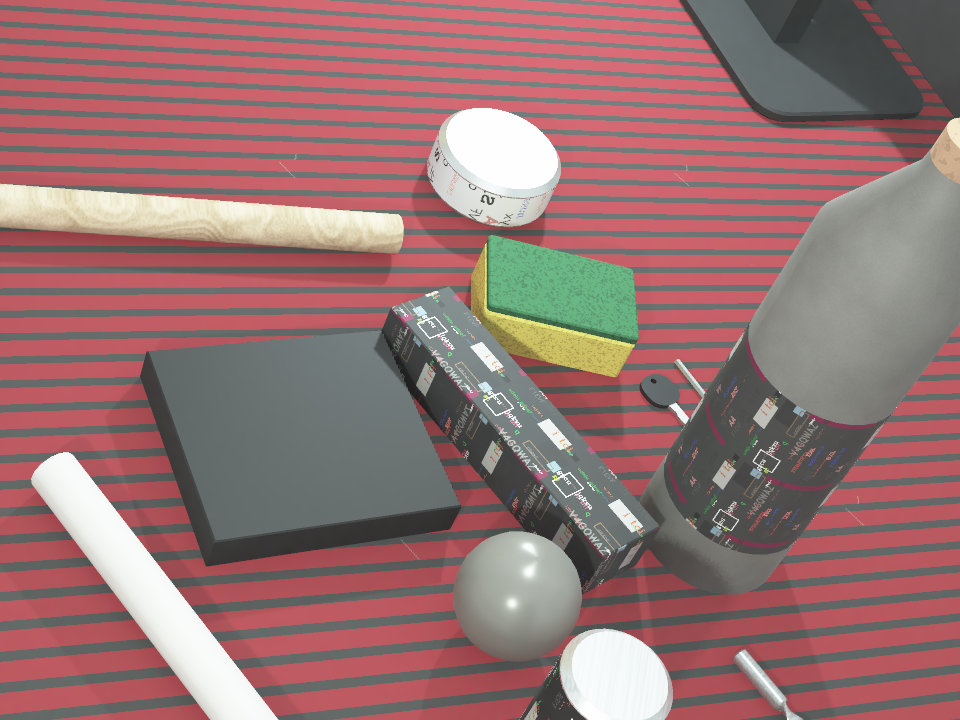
the point at (66, 394) camera depth: 37.0 inches
the point at (249, 556) depth estimate: 35.5 inches
which nearer the can near (493, 167) or the point at (855, 3): the can near (493, 167)
the box near (296, 445) depth (from camera): 36.8 inches
dist the can near (493, 167) to the box near (296, 445): 10.9 inches
straight-line distance the ball near (517, 596) to the point at (513, 279): 9.8 inches
the ball near (517, 596) camera range: 34.2 inches
